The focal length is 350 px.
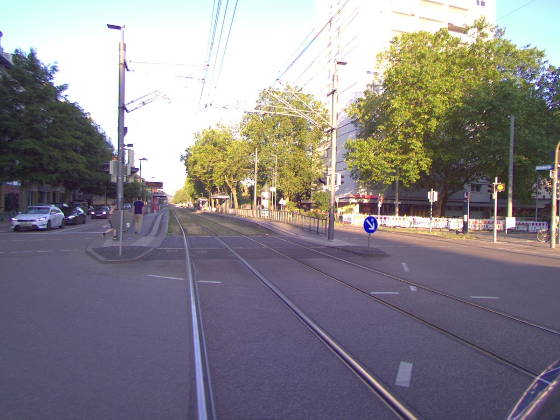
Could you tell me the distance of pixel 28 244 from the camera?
39.8 ft

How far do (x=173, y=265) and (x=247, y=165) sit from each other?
57761 millimetres

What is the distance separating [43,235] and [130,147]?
6.14 metres

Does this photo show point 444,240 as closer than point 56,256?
No

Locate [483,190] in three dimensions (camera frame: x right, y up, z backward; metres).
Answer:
(34.24, 3.17, -59.92)

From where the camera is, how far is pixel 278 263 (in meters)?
9.21

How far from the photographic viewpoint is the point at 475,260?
1065 centimetres

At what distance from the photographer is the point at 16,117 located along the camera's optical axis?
29100mm

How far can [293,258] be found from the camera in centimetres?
1027

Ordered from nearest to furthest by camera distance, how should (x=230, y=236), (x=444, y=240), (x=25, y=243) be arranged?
(x=25, y=243) → (x=230, y=236) → (x=444, y=240)

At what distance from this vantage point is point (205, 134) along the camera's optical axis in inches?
2618

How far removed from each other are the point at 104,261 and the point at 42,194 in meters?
48.4

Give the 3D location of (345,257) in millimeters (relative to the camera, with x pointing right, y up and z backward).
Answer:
(2005, -1399, -10745)

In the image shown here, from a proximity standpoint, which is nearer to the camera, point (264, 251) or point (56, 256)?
point (56, 256)

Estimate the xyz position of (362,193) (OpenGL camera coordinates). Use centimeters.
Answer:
(1235, 247, -5249)

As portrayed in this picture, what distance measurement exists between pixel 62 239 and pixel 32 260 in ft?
17.5

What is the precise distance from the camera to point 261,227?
2402cm

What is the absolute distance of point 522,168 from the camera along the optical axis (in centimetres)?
3256

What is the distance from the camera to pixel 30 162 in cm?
2736

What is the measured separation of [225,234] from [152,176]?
28313 millimetres

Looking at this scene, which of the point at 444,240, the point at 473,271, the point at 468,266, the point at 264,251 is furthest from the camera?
the point at 444,240

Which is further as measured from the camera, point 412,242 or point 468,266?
point 412,242

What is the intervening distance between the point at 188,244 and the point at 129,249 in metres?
2.97
